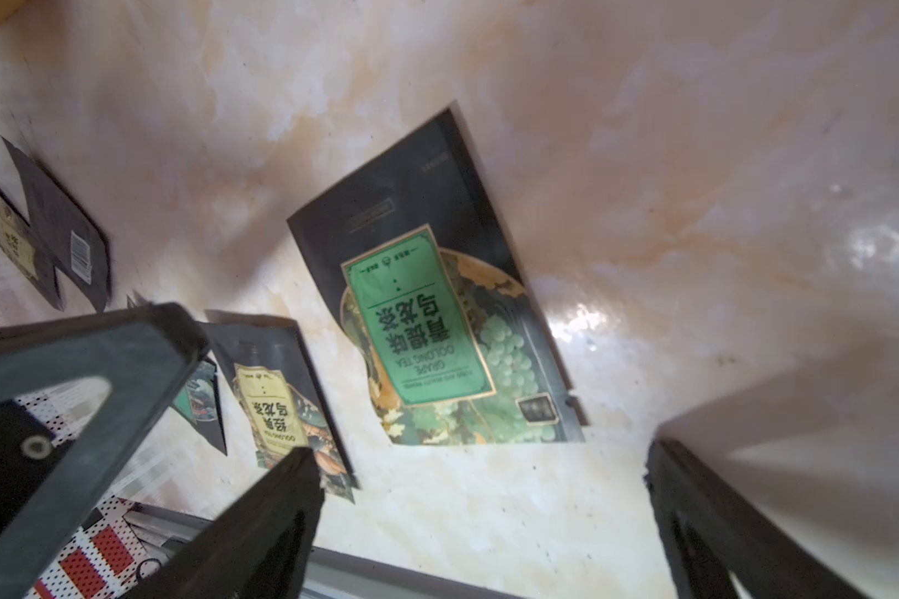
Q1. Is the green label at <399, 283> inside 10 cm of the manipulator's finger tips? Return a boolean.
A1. True

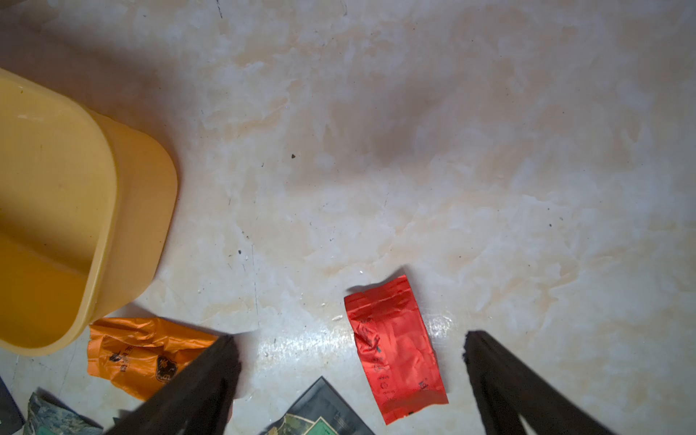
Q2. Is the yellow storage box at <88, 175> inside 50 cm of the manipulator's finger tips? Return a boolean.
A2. True

